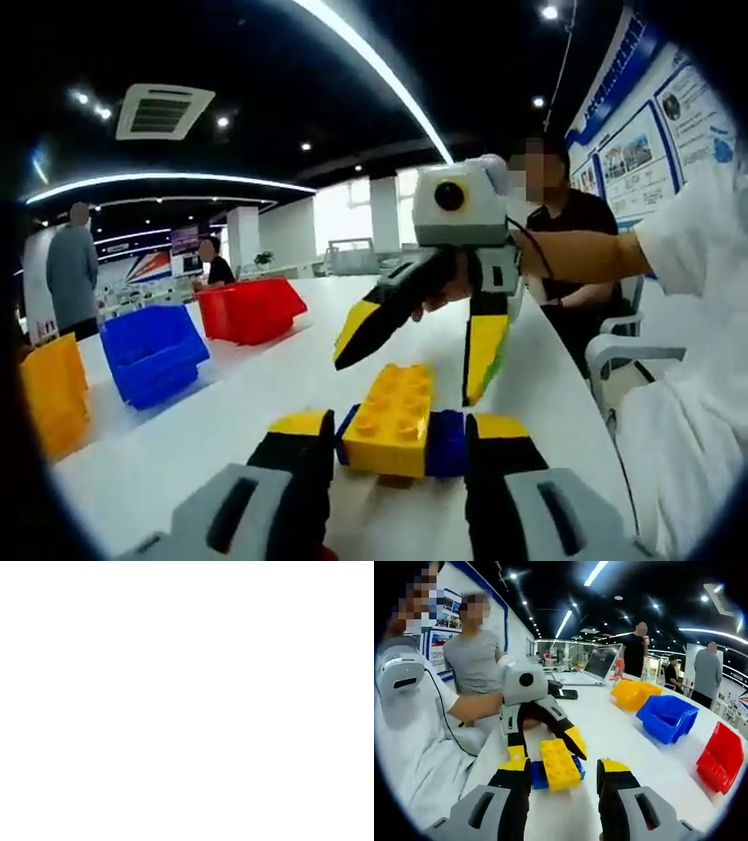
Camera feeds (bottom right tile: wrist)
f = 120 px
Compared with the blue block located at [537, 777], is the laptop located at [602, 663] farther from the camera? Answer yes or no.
yes
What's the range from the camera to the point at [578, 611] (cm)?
343.6 cm or so.
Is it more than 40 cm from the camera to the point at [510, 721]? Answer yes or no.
no
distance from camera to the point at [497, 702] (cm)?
That's 31.1 cm.
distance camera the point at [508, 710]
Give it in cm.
It's 18.5 cm away.
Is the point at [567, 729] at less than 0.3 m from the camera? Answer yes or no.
yes
